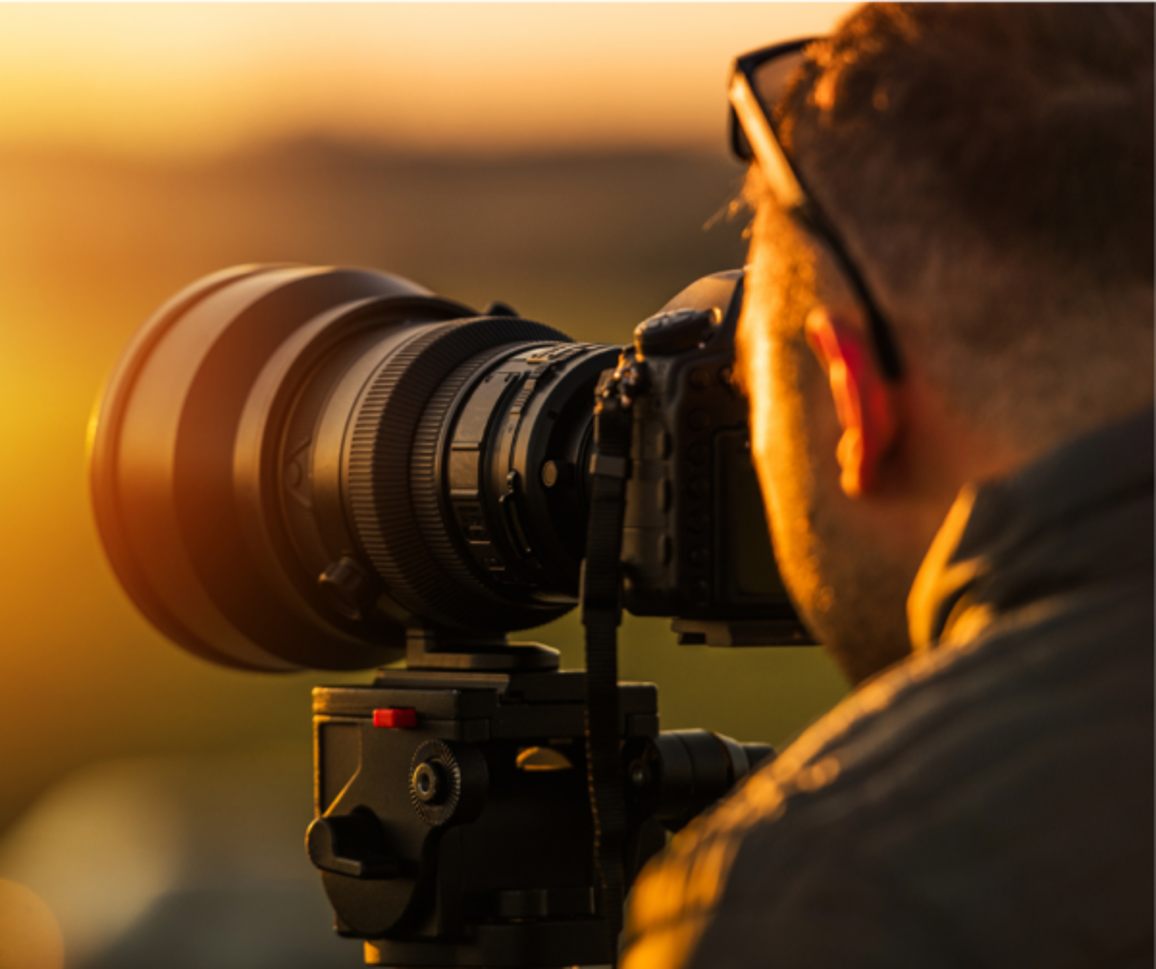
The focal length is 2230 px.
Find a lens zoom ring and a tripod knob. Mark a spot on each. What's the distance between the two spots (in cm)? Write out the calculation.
Lens zoom ring: at (392, 472), depth ~ 94.1 cm
Tripod knob: at (351, 846), depth ~ 94.2 cm
Offset across the image ~ 15.9 cm
Depth offset = 94.2 - 94.1 = 0.1 cm
Distance = sqrt(offset across the image**2 + depth offset**2) = sqrt(15.9**2 + 0.1**2) = 15.9 cm
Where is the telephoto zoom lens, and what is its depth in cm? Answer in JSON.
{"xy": [341, 467], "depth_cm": 95.4}
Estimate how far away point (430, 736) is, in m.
0.930
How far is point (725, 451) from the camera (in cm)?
85.6
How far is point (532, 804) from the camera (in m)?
0.946
